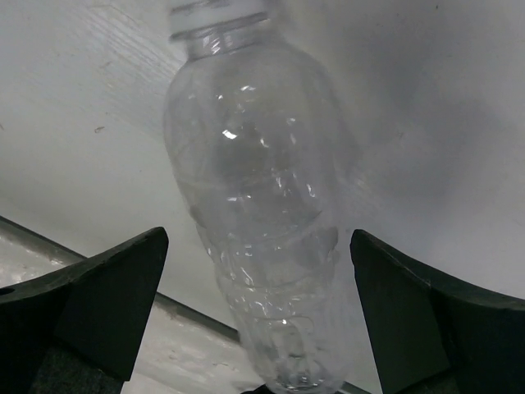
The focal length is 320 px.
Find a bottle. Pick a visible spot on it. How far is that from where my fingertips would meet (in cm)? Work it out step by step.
Where the fingertips would meet: at (257, 236), depth ≈ 14.9 cm
Bottle: at (252, 116), depth ≈ 14.4 cm
Ahead = object depth − fingertip depth = 14.4 − 14.9 = -0.5 cm
Right of the fingertips ≈ -0.2 cm
Down from the fingertips ≈ -5.4 cm
Total distance = √(ahead² + right² + down²) = √((-0.5)² + (-0.2)² + (-5.4)²) = 5.4 cm
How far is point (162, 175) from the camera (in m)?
0.175
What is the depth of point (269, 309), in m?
0.216
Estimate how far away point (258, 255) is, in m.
0.186
